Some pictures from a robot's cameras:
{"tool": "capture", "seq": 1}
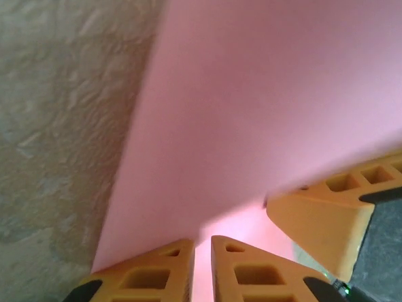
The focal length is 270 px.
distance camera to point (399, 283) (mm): 97
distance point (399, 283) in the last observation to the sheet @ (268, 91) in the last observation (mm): 85
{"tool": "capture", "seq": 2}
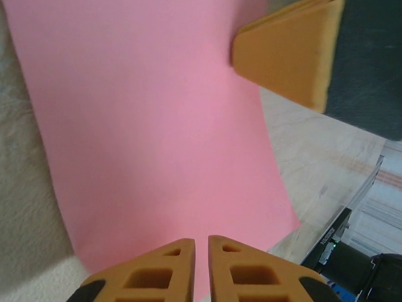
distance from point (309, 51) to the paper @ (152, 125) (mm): 58
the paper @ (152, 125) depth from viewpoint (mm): 94
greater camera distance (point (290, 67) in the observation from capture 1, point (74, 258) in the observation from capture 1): point (290, 67) in the observation from capture 1
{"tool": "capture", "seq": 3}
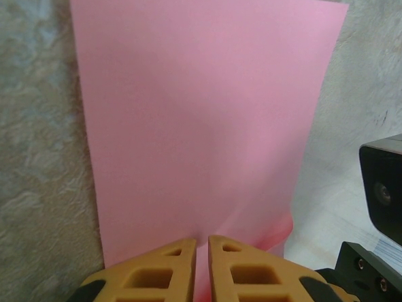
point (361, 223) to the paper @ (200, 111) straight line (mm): 329
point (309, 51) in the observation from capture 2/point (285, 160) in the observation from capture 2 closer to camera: point (309, 51) in the observation from capture 2
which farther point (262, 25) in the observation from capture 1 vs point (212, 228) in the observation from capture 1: point (212, 228) in the observation from capture 1
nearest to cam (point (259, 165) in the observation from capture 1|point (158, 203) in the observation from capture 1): point (158, 203) in the observation from capture 1
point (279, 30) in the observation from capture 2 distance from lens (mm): 92
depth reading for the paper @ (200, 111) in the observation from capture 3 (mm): 73
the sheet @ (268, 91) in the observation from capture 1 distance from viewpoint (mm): 83
